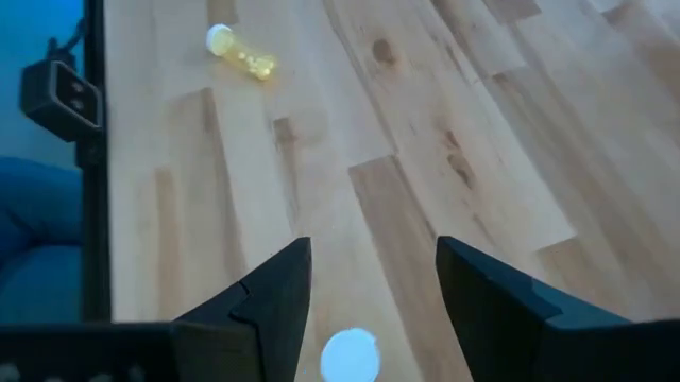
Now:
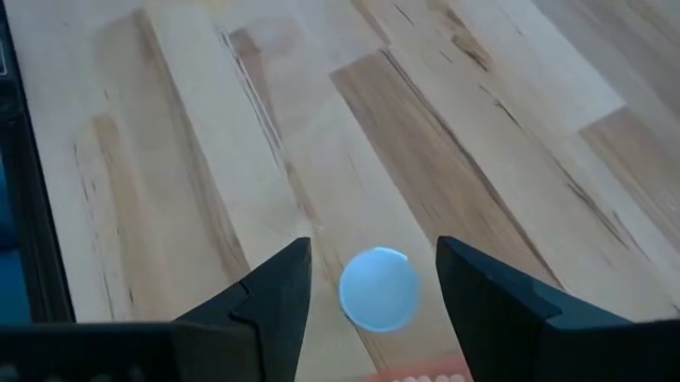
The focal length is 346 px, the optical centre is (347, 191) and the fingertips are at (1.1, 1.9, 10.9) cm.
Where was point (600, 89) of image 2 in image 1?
[559, 219]
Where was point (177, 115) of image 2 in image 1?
[221, 180]
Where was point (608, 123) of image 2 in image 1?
[560, 248]
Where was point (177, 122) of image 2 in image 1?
[220, 186]
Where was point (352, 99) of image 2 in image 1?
[361, 193]
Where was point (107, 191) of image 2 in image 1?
[156, 233]
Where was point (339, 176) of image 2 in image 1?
[340, 255]
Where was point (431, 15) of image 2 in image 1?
[435, 133]
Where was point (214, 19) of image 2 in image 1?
[266, 106]
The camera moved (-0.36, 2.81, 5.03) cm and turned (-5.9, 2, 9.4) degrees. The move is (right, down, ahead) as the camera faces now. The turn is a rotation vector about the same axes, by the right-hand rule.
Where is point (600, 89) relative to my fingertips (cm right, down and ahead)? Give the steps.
Same point in image 1: (559, 219)
Lens distortion: small
Without the rotation = (559, 219) rotated by (5.9, -2, -9.4) degrees = (542, 150)
Parallax in y = 150 − 89 = 61 px
Pixels from centre = 150 − 191 = -41 px
Depth = (focal length × move down − pixels from centre × move ahead) ÷ parallax = (346 × 2.81 − (-41) × 5.03) ÷ 61 = (972.26 − (-206.23)) ÷ 61 = 1178.49 ÷ 61 = 19.3 cm
Right of the camera ≈ 14.3 cm
Down from the camera ≈ -5.8 cm
From the fingertips = (right, down, depth) − fingertips = (14.3, -5.8, 19.3) − (1.1, 1.9, 10.9) = (13.2, -7.7, 8.4) cm
Between the fingers? no
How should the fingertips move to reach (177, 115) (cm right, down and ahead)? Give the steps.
Same point in image 1: (221, 180)
Lens distortion: small
Without the rotation = (221, 180) rotated by (5.9, -2, -9.4) degrees = (203, 166)
Parallax in y = 166 − 115 = 51 px
Pixels from centre = 166 − 191 = -25 px
Depth = (focal length × move down − pixels from centre × move ahead) ÷ parallax = (346 × 2.81 − (-25) × 5.03) ÷ 51 = (972.26 − (-125.75)) ÷ 51 = 1098.01 ÷ 51 = 21.5 cm
Right of the camera = (x − centre x) × depth ÷ focal length = (177 − 347) × 21.5 ÷ 346 = -10.6 cm
Down from the camera = (y − centre y) × depth ÷ focal length = (115 − 191) × 21.5 ÷ 346 = -4.7 cm
From the fingertips = (right, down, depth) − fingertips = (-10.6, -4.7, 21.5) − (1.1, 1.9, 10.9) = (-11.7, -6.6, 10.6) cm
Between the fingers? no
